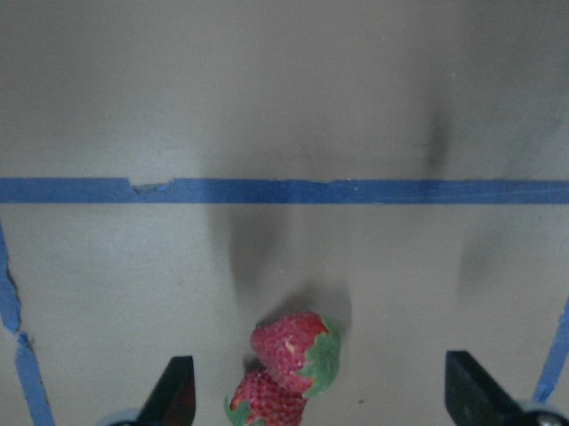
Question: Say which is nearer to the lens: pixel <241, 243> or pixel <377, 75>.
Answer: pixel <377, 75>

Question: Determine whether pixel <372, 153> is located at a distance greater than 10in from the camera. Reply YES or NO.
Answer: NO

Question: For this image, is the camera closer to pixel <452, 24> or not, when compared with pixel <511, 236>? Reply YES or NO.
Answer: YES

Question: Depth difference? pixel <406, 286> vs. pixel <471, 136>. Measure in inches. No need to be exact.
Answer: 1in

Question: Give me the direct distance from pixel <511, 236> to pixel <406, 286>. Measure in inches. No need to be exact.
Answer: 2in

